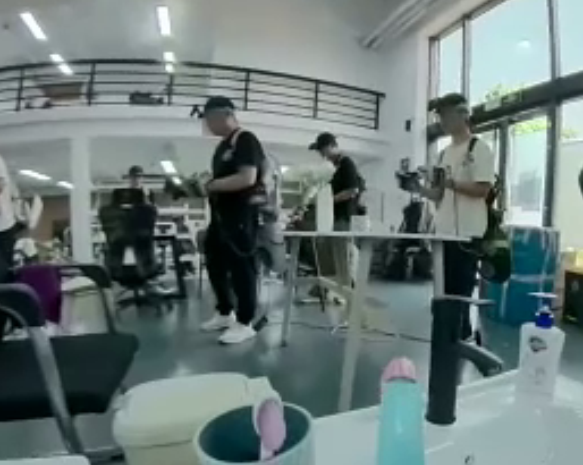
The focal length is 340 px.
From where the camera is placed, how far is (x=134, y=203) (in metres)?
2.997

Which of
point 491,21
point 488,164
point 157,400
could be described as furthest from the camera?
point 491,21

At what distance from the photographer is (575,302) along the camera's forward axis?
233.8 cm

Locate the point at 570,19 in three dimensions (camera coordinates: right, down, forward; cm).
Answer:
(290.3, -267.7, 291.7)

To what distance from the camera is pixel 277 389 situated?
1505mm

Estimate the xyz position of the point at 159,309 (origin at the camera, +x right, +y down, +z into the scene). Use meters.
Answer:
(-1.272, 0.690, 3.273)

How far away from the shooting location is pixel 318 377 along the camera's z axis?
1614 millimetres

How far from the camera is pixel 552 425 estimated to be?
1.119 feet

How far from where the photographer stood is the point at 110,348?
88.0 cm

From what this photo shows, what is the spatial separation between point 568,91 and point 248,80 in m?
4.715

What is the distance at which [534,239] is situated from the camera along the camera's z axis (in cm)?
231.3

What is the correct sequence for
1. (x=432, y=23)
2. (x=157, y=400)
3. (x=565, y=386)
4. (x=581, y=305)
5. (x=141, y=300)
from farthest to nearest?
(x=432, y=23), (x=141, y=300), (x=581, y=305), (x=157, y=400), (x=565, y=386)

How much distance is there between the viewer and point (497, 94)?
3993mm

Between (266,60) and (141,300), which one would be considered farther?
(266,60)

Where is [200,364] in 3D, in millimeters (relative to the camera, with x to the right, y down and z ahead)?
(-531, 708, 1859)

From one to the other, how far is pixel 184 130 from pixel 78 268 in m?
4.828

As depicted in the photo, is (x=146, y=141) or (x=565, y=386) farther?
(x=146, y=141)

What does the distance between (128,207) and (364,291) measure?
96.26 inches

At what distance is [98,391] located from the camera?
615mm

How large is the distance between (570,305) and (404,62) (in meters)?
4.863

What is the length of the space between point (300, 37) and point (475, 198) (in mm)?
5445

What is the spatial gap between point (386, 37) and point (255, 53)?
7.409ft

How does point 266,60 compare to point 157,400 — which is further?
point 266,60
